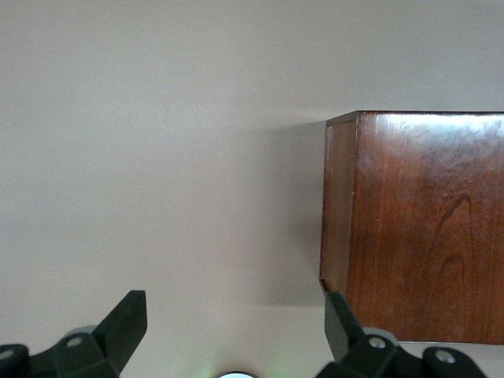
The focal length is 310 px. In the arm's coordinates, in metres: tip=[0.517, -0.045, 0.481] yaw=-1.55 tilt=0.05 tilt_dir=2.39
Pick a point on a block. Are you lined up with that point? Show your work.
Block: at (412, 251)
Going straight down, the gripper lands at: (258, 193)
Error right in the image ≈ 0.228 m
Error up in the image ≈ -0.062 m
Image right, in the arm's axes = (cos(yaw), sin(yaw)) = (cos(-1.55), sin(-1.55)) = (0.021, -1.000)
Image up, in the arm's axes = (-sin(yaw), cos(yaw)) = (1.000, 0.021)
Move = error right * image right + error up * image up = 0.228 * (0.021, -1.000) + (-0.062) * (1.000, 0.021) = (-0.057, -0.229) m
Target = tip + move = (0.517, -0.045) + (-0.057, -0.229) = (0.460, -0.274) m
Length of the move = sqrt((-0.057)^2 + (-0.229)^2) = 0.236 m
Lined up (within 0.02 m)? 0.236 >= 0.02, so no
